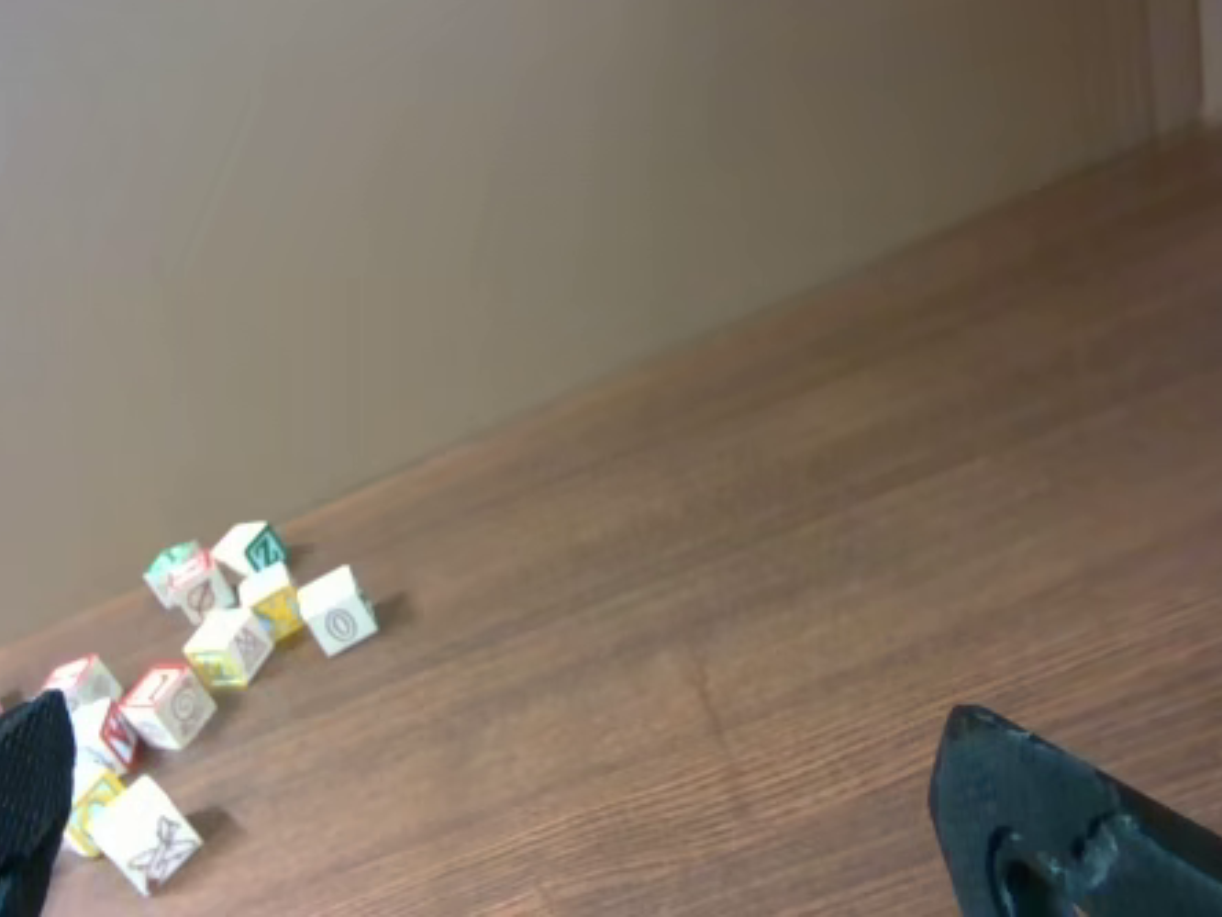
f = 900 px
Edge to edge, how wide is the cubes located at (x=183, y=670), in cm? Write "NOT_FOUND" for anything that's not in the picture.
4.0 cm
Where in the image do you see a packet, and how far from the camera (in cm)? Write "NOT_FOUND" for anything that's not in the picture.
NOT_FOUND
